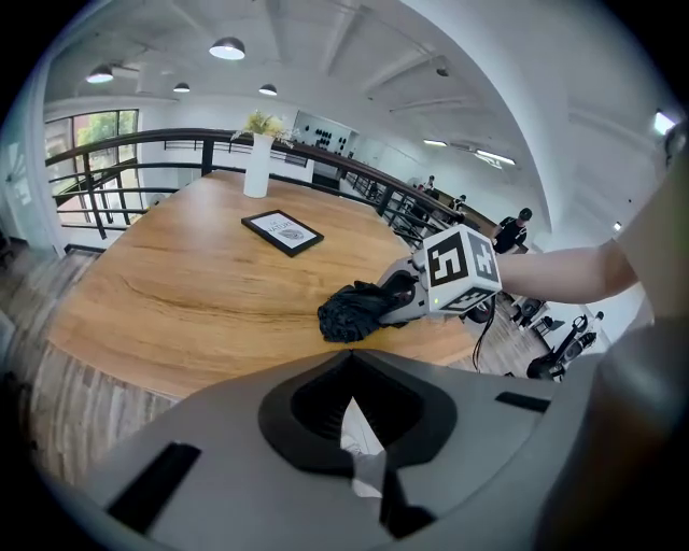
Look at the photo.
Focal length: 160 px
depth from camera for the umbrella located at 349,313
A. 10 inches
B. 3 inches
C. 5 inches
A. 10 inches
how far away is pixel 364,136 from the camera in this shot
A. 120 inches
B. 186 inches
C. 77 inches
B. 186 inches
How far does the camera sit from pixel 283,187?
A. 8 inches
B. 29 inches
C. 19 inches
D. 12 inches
B. 29 inches
